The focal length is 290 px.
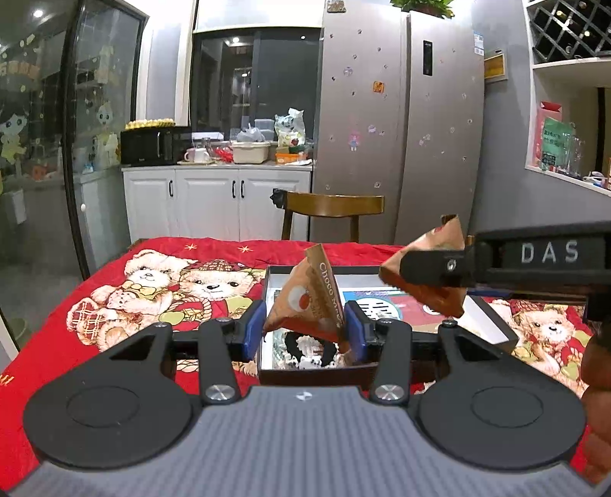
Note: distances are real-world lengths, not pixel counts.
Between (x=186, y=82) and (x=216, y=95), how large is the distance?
28.1cm

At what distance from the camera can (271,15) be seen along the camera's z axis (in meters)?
1.699

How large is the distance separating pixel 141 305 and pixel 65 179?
1.598 metres

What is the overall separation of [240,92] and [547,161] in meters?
2.133

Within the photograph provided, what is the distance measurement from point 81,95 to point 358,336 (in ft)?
6.938

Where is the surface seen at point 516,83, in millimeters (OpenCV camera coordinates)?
(1110, -854, 1011)

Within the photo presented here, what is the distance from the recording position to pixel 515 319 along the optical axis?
1.248ft

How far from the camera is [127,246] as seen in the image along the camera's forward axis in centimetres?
209.7

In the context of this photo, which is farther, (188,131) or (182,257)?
(188,131)

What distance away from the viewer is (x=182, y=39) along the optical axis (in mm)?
1717

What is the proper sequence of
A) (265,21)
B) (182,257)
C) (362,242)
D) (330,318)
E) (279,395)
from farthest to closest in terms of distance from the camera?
(265,21) → (362,242) → (182,257) → (330,318) → (279,395)

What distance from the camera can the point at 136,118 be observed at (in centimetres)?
190.1

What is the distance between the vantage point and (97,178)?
5.406ft

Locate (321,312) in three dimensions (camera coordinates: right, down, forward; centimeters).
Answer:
(0.8, 3.1, 13.9)

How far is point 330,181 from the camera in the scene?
1437 mm

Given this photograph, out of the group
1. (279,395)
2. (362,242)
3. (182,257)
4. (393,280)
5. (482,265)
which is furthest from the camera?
(362,242)

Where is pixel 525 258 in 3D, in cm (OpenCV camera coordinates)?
(7.2, 0.4, 7.4)

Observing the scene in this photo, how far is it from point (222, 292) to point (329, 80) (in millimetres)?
1211

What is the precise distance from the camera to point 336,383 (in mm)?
269

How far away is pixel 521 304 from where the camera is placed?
415 millimetres

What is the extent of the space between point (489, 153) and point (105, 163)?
2.608 metres

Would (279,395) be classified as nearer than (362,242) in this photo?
Yes

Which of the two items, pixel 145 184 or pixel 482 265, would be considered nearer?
pixel 482 265
